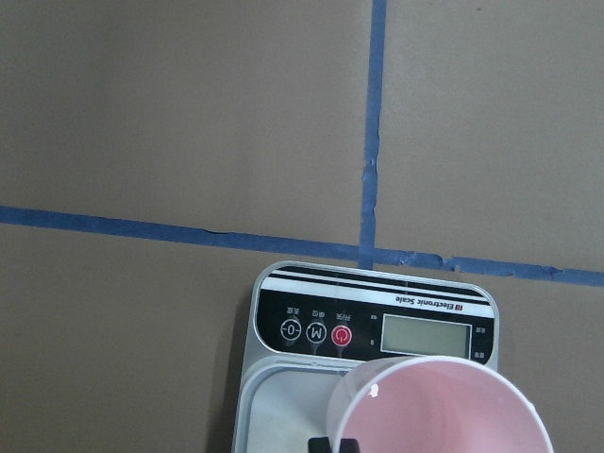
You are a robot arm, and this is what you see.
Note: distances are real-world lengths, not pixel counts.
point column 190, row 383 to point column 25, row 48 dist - 23.1 cm
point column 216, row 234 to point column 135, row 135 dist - 8.0 cm
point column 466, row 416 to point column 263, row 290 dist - 12.2 cm
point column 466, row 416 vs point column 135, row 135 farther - point column 135, row 135
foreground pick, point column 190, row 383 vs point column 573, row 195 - point column 190, row 383
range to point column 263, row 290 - 24.9 cm
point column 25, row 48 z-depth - 27.3 cm
